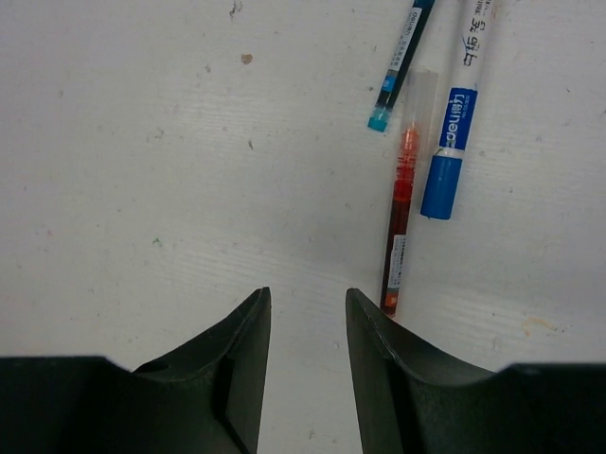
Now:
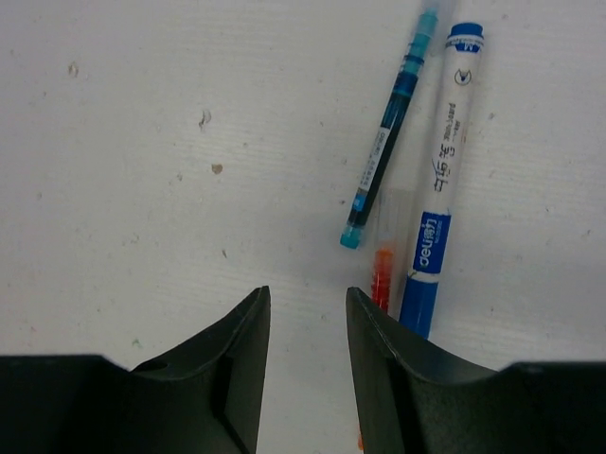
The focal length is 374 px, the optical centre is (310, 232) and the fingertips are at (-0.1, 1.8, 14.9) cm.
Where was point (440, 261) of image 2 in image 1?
[466, 136]
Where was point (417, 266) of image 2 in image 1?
[443, 142]
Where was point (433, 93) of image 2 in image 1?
out of view
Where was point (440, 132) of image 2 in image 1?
[472, 7]
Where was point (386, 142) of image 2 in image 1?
[418, 21]
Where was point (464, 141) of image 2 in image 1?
[494, 15]
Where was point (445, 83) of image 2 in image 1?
out of view
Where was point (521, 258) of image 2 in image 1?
[542, 138]
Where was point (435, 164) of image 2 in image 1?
[465, 39]
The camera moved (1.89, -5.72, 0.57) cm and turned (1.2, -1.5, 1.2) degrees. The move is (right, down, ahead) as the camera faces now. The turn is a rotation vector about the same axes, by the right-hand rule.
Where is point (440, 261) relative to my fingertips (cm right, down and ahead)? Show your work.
In image 1: (466, 136)
Lens distortion: small
With the camera's turn undone = (466, 136) rotated by (-1.2, 1.5, -1.2) degrees = (475, 140)
Shift in y = 140 - 261 = -121 px
Pixels from centre = 140 - 232 = -92 px
Depth = (focal length * move down - pixels from centre * move ahead) / shift = (374 * (-5.72) - (-92) * 0.57) / (-121) = (-2139.28 - (-52.44)) / (-121) = -2086.84 / (-121) = 17.2 cm
Right of the camera = (x - centre x) * depth / focal length = (440 - 310) * 17.2 / 374 = 6.0 cm
Down from the camera = (y - centre y) * depth / focal length = (261 - 232) * 17.2 / 374 = 1.3 cm
From the fingertips = (right, down, depth) - fingertips = (6.0, 1.3, 17.2) - (-0.1, 1.8, 14.9) = (6.1, -0.5, 2.3) cm
Between the fingers? no
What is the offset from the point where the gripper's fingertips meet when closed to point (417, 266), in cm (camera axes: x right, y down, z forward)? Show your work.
In image 1: (443, 142)
Lens distortion: small
With the camera's turn undone = (443, 142) rotated by (-1.2, 1.5, -1.2) degrees = (452, 147)
Shift in y = 147 - 266 = -119 px
Pixels from centre = 147 - 232 = -85 px
Depth = (focal length * move down - pixels from centre * move ahead) / shift = (374 * (-5.72) - (-85) * 0.57) / (-119) = (-2139.28 - (-48.45)) / (-119) = -2090.83 / (-119) = 17.6 cm
Right of the camera = (x - centre x) * depth / focal length = (417 - 310) * 17.6 / 374 = 5.0 cm
Down from the camera = (y - centre y) * depth / focal length = (266 - 232) * 17.6 / 374 = 1.6 cm
From the fingertips = (right, down, depth) - fingertips = (5.0, 1.6, 17.6) - (-0.1, 1.8, 14.9) = (5.1, -0.2, 2.7) cm
Between the fingers? no
